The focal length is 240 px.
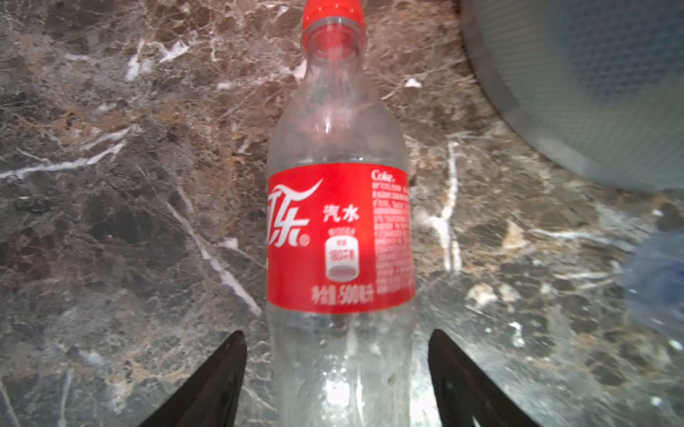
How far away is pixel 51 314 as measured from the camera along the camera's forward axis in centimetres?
14.3

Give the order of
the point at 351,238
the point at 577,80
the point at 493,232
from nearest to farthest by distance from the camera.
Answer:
1. the point at 351,238
2. the point at 577,80
3. the point at 493,232

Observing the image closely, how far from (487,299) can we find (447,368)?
6.9 centimetres

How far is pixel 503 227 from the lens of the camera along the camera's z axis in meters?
0.135

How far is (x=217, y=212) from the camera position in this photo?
0.145 metres

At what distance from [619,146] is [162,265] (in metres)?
0.241

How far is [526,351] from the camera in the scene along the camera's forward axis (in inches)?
5.04

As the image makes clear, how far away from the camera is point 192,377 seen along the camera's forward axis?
0.069 m

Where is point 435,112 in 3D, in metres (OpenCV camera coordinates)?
(0.060, -0.053, 0.145)

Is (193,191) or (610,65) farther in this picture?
(193,191)

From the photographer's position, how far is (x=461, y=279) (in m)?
0.134

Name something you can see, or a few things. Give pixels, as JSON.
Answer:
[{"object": "Coke bottle", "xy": [338, 236]}]

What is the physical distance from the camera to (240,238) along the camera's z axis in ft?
0.467

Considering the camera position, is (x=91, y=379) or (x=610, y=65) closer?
(x=610, y=65)

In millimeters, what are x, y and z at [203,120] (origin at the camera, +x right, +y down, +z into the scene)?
(-83, -51, 152)

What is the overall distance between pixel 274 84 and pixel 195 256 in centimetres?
11.0

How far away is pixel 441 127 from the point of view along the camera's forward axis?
0.144m

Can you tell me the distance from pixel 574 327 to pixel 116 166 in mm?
280
